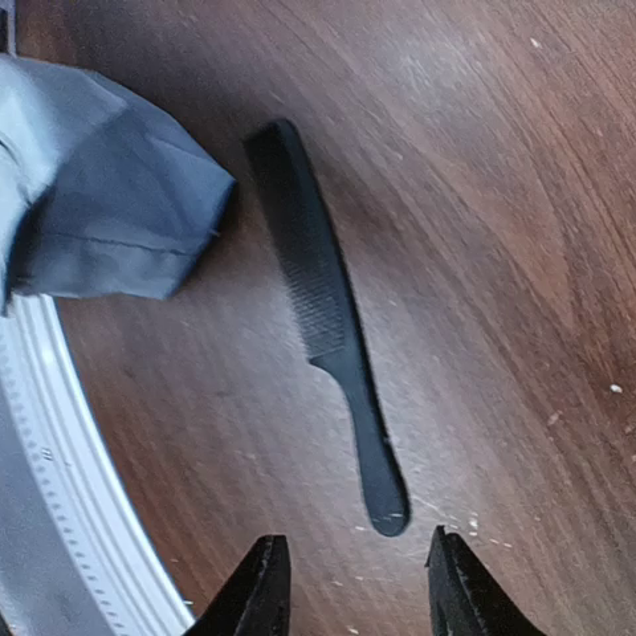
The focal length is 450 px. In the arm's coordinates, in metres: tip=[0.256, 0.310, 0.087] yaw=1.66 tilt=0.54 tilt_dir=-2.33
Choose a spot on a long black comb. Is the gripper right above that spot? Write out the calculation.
Long black comb: at (293, 204)
Where the gripper would land: (434, 450)
Gap right in the picture ≈ -0.058 m
Gap up in the picture ≈ 0.100 m
Picture right, in the arm's axes = (cos(yaw), sin(yaw)) = (cos(1.66), sin(1.66)) = (-0.089, 0.996)
Picture up, in the arm's axes = (-sin(yaw), cos(yaw)) = (-0.996, -0.089)
Move = gap right × picture right + gap up × picture up = -0.058 × (-0.089, 0.996) + 0.100 × (-0.996, -0.089) = (-0.094, -0.067) m
Target = tip + move = (0.256, 0.310) + (-0.094, -0.067) = (0.162, 0.243) m
Distance to move = √((-0.094)² + (-0.067)²) = 0.115 m
Lined up (within 0.02 m)? 0.115 ≥ 0.02, so no
